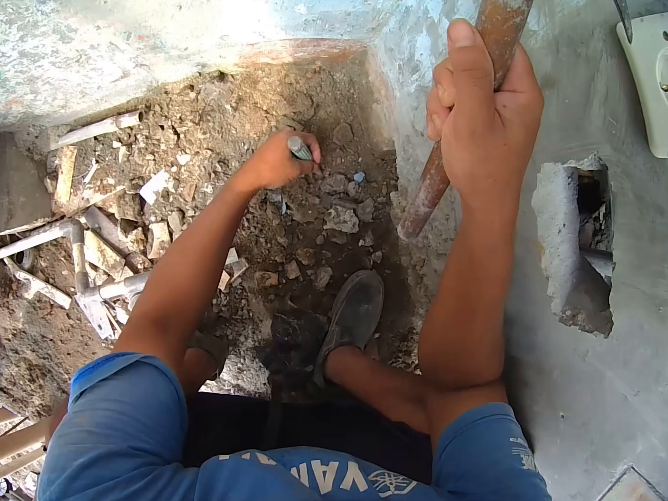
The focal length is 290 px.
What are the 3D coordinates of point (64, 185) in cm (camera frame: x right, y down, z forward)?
(-61.0, -15.2, 44.5)

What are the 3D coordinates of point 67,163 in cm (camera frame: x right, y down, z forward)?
(-59.5, -20.0, 43.3)

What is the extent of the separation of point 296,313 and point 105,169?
521 millimetres

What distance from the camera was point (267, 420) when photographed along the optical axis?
40.0cm

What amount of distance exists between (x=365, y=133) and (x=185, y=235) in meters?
0.377

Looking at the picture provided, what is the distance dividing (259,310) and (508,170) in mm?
553

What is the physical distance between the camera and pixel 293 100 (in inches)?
19.14

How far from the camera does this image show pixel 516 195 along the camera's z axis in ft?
0.528

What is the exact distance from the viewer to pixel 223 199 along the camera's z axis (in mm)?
336

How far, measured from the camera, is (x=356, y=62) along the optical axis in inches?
17.92

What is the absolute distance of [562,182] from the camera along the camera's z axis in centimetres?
20.3

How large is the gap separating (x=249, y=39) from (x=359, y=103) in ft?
0.798

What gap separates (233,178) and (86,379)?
0.288m

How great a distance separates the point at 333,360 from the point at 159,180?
500 millimetres

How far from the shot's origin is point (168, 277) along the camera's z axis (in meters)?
0.285

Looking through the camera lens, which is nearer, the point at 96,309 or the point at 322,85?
the point at 322,85

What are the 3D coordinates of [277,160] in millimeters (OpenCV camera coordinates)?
(-72, -118, 366)

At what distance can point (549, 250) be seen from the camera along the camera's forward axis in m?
0.220

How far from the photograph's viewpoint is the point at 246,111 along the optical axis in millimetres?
478
